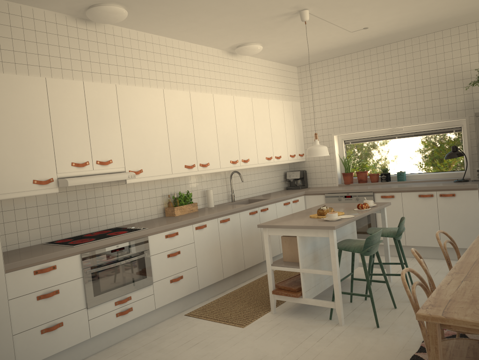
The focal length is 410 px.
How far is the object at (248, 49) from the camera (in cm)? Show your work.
Edges: (235, 49), (262, 49)
True size ~ 34.6 cm
Size in pixels = 262 - 235 = 27 px
Distance = focal length * true size / size in pixels = 410 * 34.6 / 27 = 525.4 cm
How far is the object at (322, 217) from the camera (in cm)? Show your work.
Edges: (309, 216), (344, 213)
True size ~ 34.0 cm
Size in pixels = sqrt((344 - 309)**2 + (216 - 213)**2) = 35 px
Distance = focal length * true size / size in pixels = 410 * 34.0 / 35 = 398.3 cm
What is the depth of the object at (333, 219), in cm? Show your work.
Edges: (323, 219), (341, 218)
True size ~ 15.9 cm
Size in pixels = sqrt((341 - 323)**2 + (219 - 218)**2) = 18 px
Distance = focal length * true size / size in pixels = 410 * 15.9 / 18 = 362.2 cm
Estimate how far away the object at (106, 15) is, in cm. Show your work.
Edges: (85, 12), (127, 15)
True size ~ 36.5 cm
Size in pixels = sqrt((127 - 85)**2 + (15 - 12)**2) = 42 px
Distance = focal length * true size / size in pixels = 410 * 36.5 / 42 = 356.3 cm
